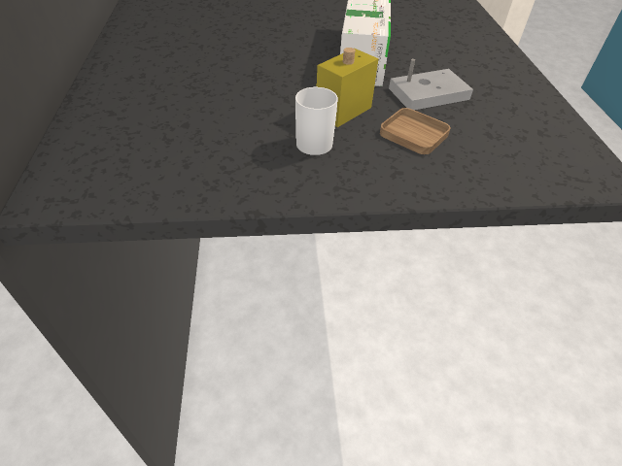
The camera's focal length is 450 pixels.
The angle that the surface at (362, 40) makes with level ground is 90°.
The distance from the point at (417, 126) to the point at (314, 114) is 15.9 centimeters.
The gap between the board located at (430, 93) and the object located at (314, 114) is 12.9 centimeters.
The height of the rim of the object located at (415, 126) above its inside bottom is 0.9 centimeters.
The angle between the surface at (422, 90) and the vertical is 90°.
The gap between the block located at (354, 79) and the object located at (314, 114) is 2.4 centimeters.
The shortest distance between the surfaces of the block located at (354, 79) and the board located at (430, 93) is 4.6 centimeters.
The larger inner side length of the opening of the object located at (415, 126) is 6.8 centimeters.
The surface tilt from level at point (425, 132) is 0°.
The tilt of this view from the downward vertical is 43°.
